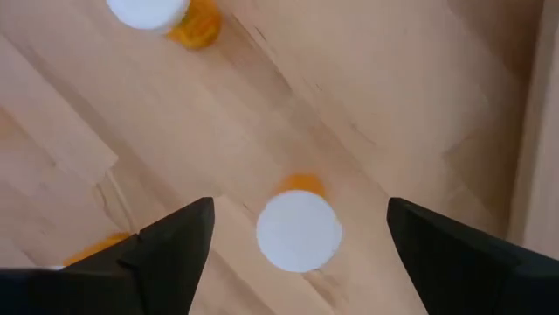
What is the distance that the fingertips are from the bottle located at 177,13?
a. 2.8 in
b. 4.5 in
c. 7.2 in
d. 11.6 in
b

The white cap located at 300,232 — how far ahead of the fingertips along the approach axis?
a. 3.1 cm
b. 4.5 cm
a

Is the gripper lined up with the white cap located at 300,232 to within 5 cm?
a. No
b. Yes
b

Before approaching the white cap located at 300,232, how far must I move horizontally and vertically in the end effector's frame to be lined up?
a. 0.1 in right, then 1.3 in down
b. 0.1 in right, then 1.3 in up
a

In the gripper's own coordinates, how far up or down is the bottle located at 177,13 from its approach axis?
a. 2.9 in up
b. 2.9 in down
a

